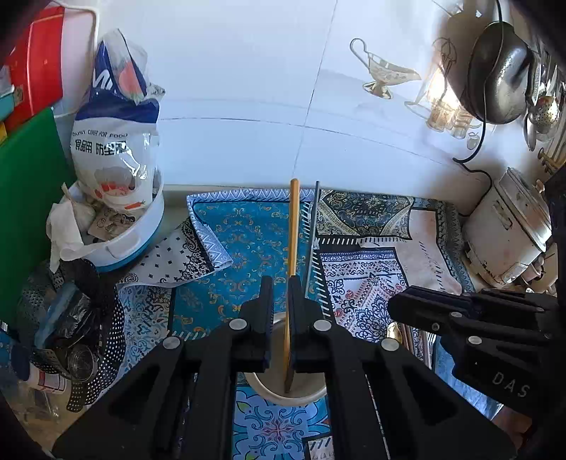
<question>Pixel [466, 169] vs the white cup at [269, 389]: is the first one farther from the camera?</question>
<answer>yes</answer>
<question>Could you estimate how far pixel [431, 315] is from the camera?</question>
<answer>about 9.2 cm</answer>
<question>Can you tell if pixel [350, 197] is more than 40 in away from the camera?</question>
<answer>no</answer>
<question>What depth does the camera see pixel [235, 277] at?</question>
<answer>about 31.0 cm</answer>
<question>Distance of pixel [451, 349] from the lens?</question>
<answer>about 6.1 cm</answer>
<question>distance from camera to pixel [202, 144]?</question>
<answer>about 30.5 cm</answer>
